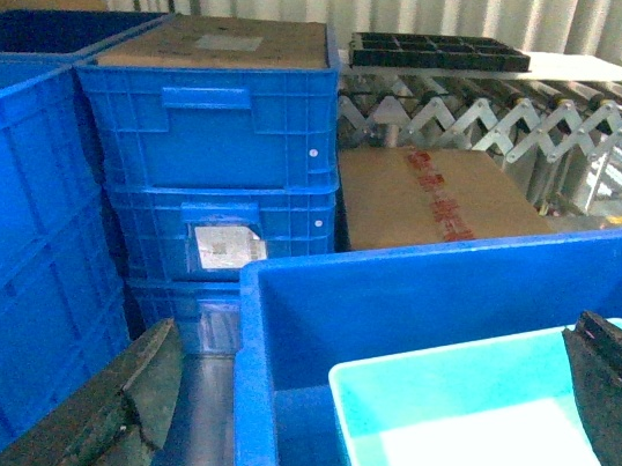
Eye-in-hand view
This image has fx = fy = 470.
Q1. Range to the point at (259,327)? In centimeters, please.
A1. 37.5

Q2. Give me the range from the camera to the point at (385,105). In centimeters, please.
A2. 111.2

Q3. How much further away from here is the point at (451,46) than the point at (448,381)? In centimeters, please.
A3. 87.5

